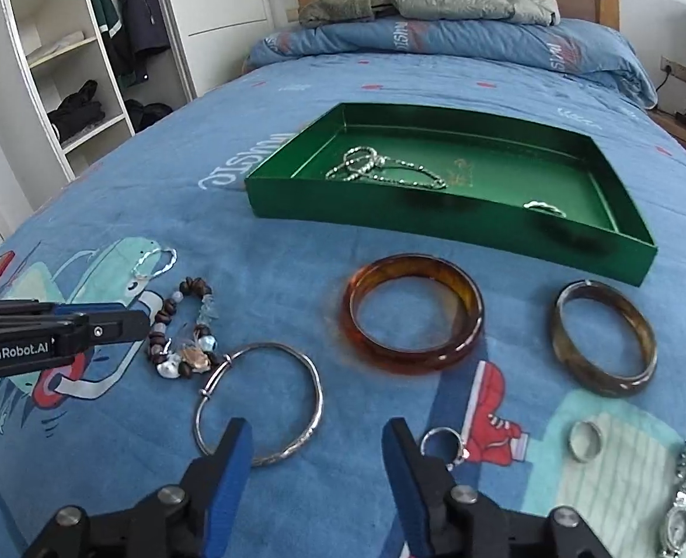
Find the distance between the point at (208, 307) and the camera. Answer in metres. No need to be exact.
0.22 metres
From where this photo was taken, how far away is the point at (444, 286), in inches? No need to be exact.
8 inches
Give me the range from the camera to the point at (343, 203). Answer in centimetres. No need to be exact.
24 centimetres
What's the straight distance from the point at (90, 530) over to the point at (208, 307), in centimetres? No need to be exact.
17 centimetres
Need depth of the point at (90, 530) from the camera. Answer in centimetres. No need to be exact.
5 centimetres
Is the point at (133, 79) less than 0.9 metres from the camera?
no
